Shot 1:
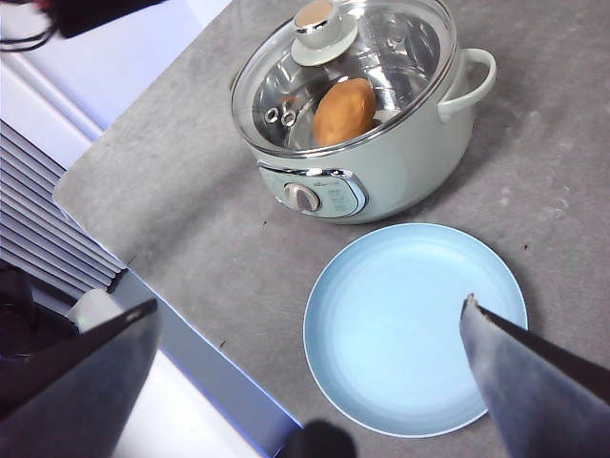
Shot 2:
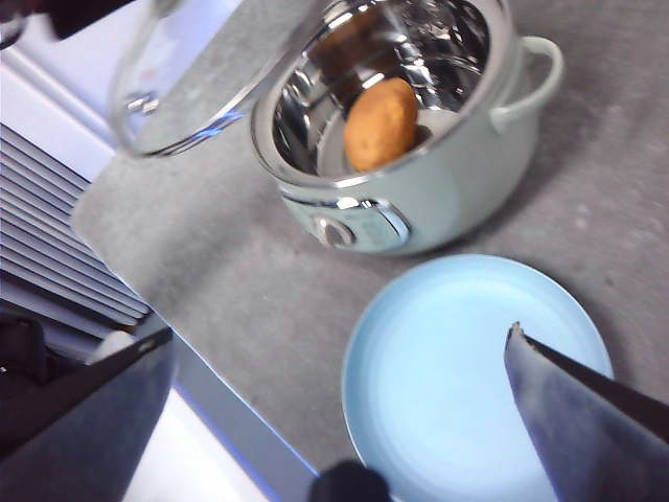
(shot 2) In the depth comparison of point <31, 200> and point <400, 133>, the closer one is point <400, 133>.
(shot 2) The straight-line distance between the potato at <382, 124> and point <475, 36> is 109 millimetres.
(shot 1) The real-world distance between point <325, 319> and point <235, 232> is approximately 191 millimetres.
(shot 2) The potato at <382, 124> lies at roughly 408 millimetres from the camera.
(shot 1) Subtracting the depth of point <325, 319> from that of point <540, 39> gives 101 millimetres.
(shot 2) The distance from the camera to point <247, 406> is 463 millimetres.
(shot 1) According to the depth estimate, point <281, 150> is 414 millimetres from the camera.
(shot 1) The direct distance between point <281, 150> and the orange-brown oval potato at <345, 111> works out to 87 millimetres.
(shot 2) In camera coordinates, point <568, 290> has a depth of 375 millimetres.
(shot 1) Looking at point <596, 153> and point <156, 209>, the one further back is point <156, 209>.
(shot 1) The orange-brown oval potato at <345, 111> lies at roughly 449 millimetres from the camera.
